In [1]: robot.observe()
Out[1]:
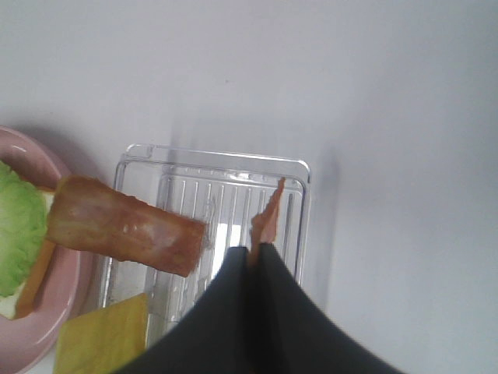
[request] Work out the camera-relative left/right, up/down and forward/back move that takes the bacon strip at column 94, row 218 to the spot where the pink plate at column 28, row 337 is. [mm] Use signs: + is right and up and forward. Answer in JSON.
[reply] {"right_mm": -84, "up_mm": -107, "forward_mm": 76}
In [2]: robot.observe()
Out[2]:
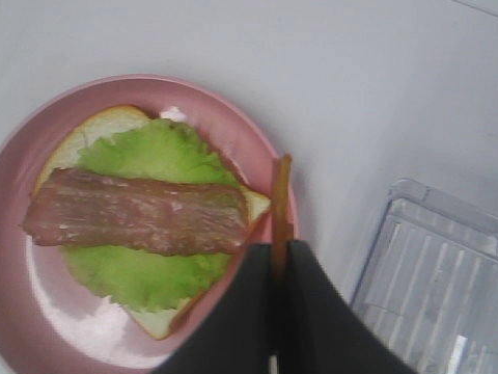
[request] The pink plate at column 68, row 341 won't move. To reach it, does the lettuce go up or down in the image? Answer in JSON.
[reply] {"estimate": "down"}
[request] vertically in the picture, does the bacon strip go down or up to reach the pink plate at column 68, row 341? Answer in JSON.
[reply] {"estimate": "down"}
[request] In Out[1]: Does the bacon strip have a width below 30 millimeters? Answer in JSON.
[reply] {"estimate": false}
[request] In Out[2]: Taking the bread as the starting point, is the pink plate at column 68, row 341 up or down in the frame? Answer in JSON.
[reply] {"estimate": "down"}
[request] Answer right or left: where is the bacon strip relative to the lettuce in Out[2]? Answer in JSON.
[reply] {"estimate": "left"}
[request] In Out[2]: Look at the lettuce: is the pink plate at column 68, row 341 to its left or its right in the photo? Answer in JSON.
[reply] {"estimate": "left"}
